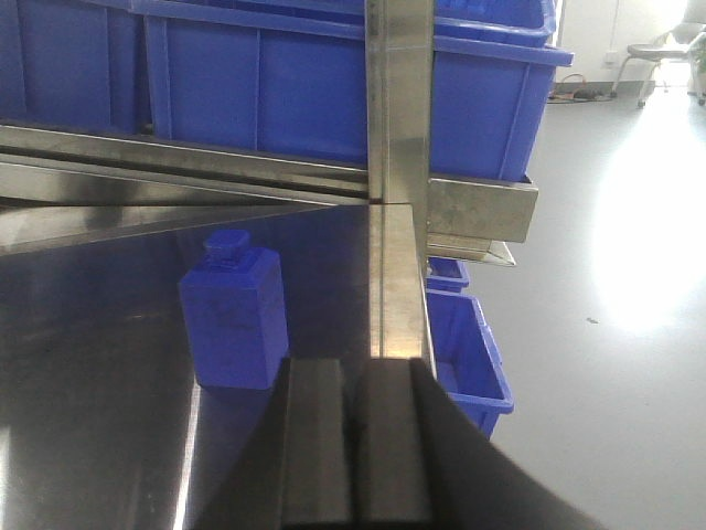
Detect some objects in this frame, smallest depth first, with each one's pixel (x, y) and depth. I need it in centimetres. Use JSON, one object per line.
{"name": "blue plastic bottle", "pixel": [233, 303], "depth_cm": 29.8}
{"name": "blue plastic bin", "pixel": [256, 81], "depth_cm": 61.0}
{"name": "blue plastic bin", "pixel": [70, 63], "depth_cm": 65.6}
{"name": "blue plastic bin", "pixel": [468, 361], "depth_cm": 117.6}

